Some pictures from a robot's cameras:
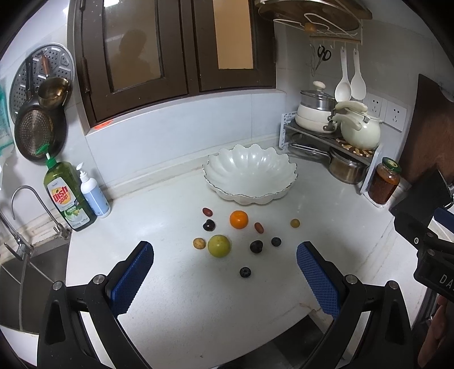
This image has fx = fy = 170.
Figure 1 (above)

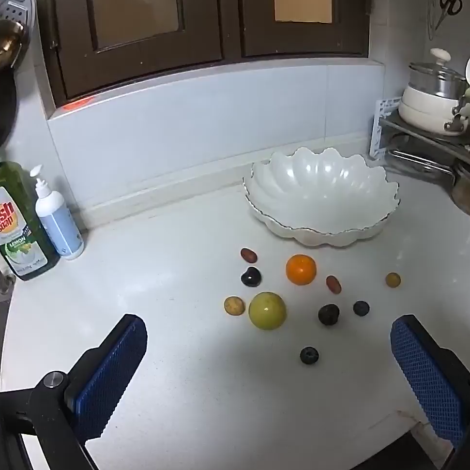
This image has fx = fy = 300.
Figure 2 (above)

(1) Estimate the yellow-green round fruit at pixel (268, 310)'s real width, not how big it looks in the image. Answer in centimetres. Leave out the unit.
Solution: 4.7
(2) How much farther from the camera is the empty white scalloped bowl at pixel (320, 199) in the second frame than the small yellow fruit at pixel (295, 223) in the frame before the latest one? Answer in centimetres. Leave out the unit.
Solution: 19.1
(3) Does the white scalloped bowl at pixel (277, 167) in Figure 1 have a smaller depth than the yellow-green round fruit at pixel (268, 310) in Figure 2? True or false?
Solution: False.
